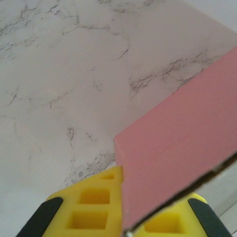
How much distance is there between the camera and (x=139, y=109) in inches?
8.31

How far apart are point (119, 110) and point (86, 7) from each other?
0.399ft

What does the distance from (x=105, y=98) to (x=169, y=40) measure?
3.89 inches

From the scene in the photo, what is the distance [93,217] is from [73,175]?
15.5cm

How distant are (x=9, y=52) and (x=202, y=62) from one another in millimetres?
214

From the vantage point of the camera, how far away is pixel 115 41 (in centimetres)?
21.4

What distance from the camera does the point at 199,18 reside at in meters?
0.219

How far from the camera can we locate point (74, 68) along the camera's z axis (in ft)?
0.692

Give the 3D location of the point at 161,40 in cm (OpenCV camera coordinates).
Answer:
(4.8, -8.8, 21.6)

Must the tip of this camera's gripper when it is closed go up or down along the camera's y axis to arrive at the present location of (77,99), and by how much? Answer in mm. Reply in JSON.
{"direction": "up", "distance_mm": 50}

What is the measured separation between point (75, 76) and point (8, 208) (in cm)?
15.5

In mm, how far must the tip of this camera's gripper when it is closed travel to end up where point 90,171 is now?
119

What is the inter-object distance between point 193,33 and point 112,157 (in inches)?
6.61

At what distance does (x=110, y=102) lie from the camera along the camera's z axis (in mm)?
211

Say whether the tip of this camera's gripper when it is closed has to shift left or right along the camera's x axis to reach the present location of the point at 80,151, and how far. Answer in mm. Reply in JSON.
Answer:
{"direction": "left", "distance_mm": 44}

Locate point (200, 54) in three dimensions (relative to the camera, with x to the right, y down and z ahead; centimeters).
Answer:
(9.4, -7.3, 21.7)

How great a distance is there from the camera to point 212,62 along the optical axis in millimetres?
218

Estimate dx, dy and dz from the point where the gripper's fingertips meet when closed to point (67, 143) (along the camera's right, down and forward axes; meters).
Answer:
(-0.058, -0.002, 0.112)

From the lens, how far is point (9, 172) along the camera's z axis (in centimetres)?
20.3

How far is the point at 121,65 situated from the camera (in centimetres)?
21.3

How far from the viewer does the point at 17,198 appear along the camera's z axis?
7.97 inches

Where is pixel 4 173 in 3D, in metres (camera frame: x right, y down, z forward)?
(-0.119, 0.057, 0.203)
